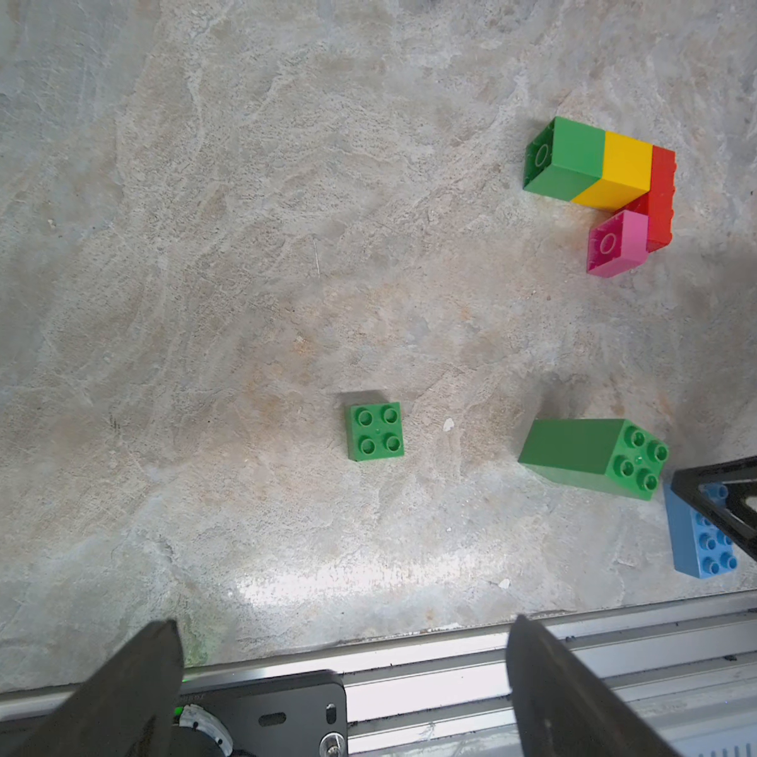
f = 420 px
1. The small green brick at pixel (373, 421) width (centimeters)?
3.3 cm
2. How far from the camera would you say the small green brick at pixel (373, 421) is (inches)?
9.9 in
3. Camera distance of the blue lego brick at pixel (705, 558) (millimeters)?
294 mm
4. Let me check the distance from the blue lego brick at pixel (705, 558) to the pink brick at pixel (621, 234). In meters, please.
0.218 m
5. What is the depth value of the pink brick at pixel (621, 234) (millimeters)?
289 mm
